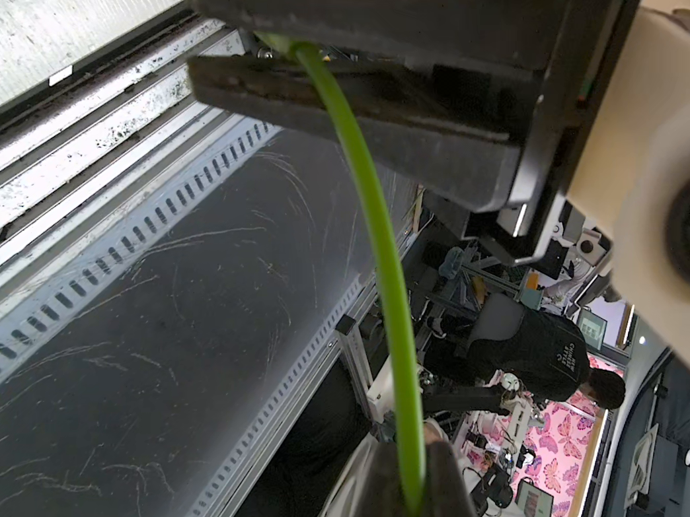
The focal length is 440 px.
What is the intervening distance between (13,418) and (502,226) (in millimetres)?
387

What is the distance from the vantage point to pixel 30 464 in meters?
0.401

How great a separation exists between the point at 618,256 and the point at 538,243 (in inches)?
2.21

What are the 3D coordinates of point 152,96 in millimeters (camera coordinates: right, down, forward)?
(-142, -117, 354)

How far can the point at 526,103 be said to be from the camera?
10.5cm

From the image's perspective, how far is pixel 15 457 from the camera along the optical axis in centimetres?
38.9

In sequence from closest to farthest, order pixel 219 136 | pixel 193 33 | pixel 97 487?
pixel 193 33
pixel 219 136
pixel 97 487

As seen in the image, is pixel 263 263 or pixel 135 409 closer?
pixel 135 409

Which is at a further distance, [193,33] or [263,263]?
[263,263]

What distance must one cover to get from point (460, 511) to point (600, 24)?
0.103 m

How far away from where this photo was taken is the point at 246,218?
19.10 inches

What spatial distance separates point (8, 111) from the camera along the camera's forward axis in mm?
293

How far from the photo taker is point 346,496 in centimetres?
101.9

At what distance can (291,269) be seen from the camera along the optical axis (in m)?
0.589

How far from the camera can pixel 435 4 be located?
0.303ft

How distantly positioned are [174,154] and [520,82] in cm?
33.9

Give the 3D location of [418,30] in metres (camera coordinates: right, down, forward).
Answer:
(0.017, -0.049, 0.095)

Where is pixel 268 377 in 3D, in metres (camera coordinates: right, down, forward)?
(-0.096, 0.147, 0.640)

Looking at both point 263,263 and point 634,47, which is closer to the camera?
point 634,47

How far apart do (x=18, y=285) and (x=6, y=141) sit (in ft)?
0.302

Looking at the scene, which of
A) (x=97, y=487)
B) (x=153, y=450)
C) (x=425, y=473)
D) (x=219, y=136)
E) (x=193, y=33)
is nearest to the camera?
(x=425, y=473)

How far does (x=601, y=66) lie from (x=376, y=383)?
0.882 m

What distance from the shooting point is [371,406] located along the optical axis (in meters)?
0.971
